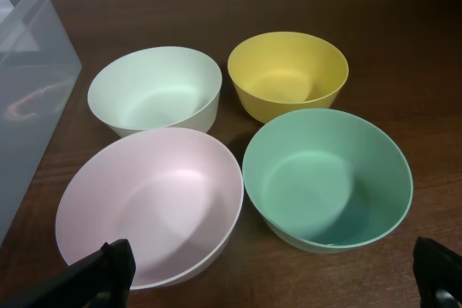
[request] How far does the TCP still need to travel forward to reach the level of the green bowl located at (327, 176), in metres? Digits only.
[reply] 0.145
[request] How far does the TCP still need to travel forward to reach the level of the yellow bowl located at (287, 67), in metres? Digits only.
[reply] 0.277
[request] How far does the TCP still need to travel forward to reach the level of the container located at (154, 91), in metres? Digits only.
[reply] 0.235
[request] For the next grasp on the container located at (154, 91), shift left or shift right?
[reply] left
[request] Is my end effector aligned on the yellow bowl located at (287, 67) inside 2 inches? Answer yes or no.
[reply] Yes.
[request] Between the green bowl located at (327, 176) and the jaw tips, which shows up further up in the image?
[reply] The green bowl located at (327, 176).
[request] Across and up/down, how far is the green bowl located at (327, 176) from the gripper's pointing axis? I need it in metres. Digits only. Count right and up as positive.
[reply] (+0.053, -0.051)
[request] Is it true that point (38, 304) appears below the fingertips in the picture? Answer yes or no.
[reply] Yes.
